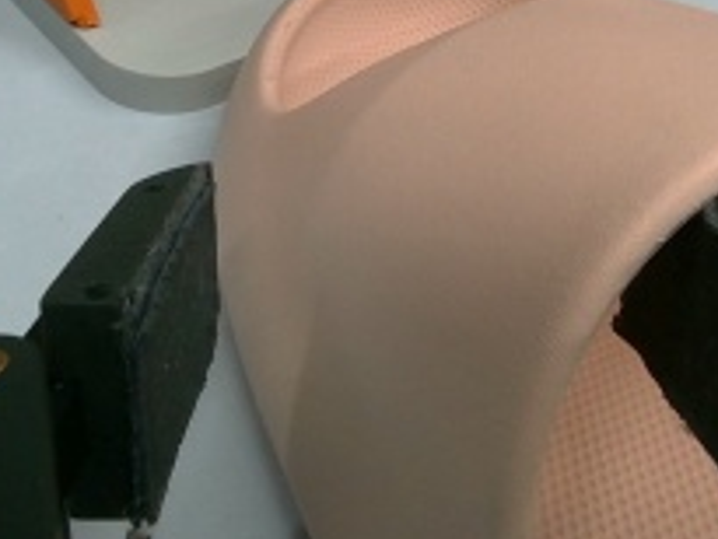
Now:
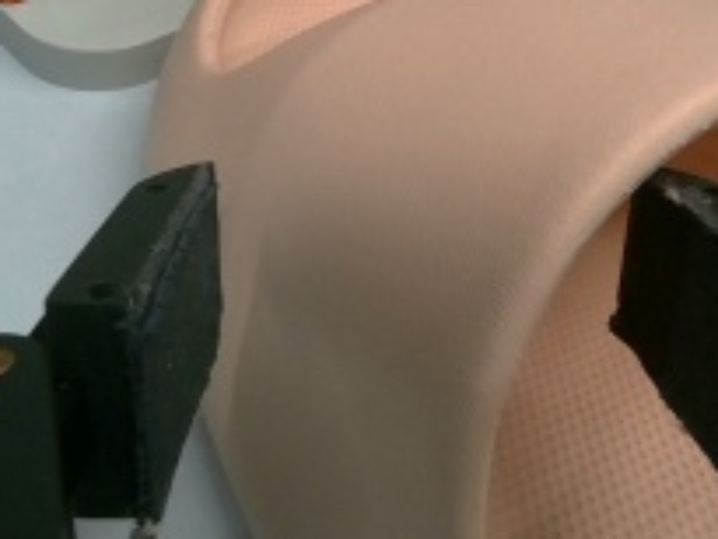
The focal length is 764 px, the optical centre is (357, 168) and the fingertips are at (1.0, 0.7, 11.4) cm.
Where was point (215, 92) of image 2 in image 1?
[275, 131]
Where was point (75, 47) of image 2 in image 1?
[145, 71]
